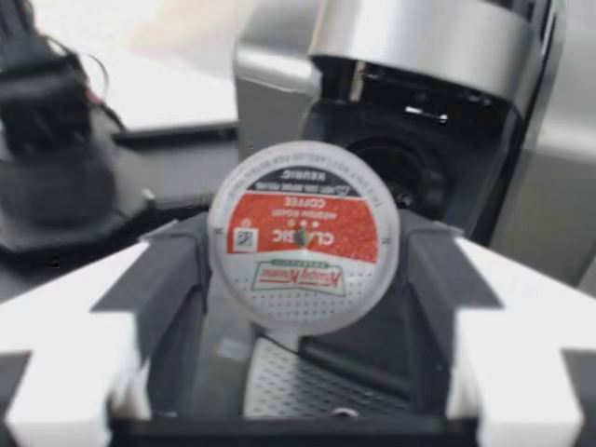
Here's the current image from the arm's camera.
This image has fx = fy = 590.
Operator: I want to know how far the spot at (213, 41) is from the camera. I need it in millimetres. Answer in JSON.
Robot: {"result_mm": 930}
Operator: I want to know how far the capsule seen at (304, 234) is from the camera. I need it in millimetres. Answer in JSON.
Robot: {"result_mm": 117}
Operator: I want to know how far the dark chamber seen at (401, 168) is from the camera. I need it in millimetres. Answer in JSON.
Robot: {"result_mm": 284}
Operator: I want to know how far the spot at (329, 256) is from the camera. I need it in millimetres. Answer in JSON.
Robot: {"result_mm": 117}
Operator: I want to know how far the spot at (277, 373) is from the camera. I need it in millimetres. Answer in JSON.
Robot: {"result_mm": 481}
Operator: I want to know how far the spot at (288, 206) is from the camera. I need it in millimetres. Answer in JSON.
Robot: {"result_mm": 118}
Operator: Guess how far the spot at (395, 63) is from the lens. I need it in millimetres. Answer in JSON.
Robot: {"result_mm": 238}
Operator: The spot at (44, 180) or the spot at (212, 395), farther from camera? Answer in JSON.
Robot: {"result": "spot at (44, 180)"}
